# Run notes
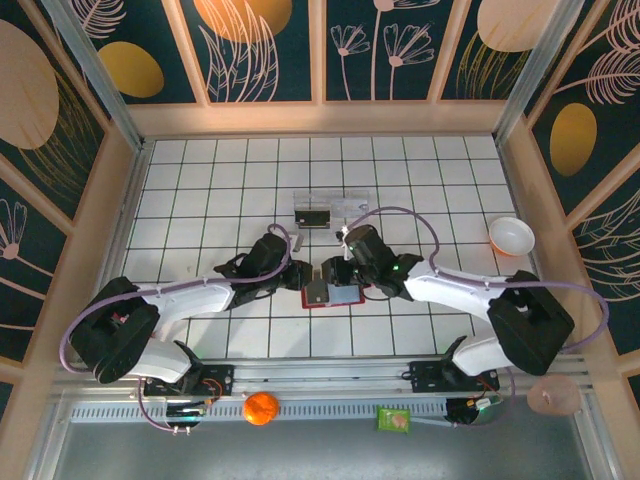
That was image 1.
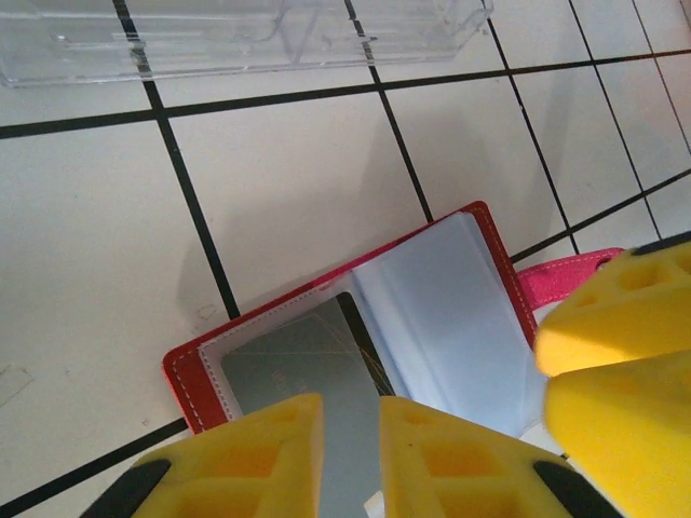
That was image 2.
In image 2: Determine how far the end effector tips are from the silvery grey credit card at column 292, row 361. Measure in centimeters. Roughly 5.6 centimetres
